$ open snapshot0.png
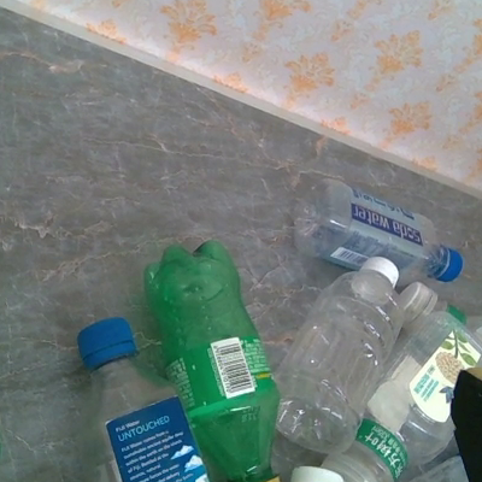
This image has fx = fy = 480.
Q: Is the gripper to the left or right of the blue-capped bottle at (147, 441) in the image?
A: Right.
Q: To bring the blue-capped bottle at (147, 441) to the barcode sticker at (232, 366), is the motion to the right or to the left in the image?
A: Right.
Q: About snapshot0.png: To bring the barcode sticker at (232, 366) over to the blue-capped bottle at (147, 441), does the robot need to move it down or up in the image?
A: Down.
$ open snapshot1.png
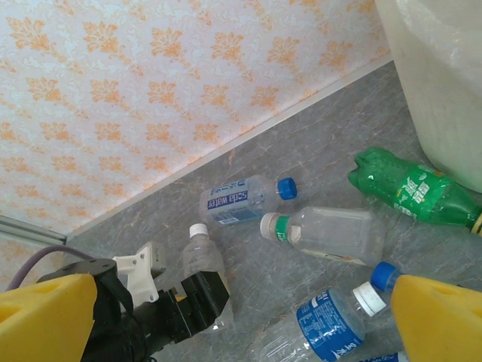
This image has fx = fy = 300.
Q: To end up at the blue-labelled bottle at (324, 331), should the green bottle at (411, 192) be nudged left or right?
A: Left.
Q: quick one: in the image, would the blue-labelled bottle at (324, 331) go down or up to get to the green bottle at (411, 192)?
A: Up.
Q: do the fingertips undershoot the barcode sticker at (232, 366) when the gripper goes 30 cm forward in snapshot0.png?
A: No.
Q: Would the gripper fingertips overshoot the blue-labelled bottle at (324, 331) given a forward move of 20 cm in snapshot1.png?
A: Yes.
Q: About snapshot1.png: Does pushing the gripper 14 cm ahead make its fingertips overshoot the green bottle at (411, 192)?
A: No.
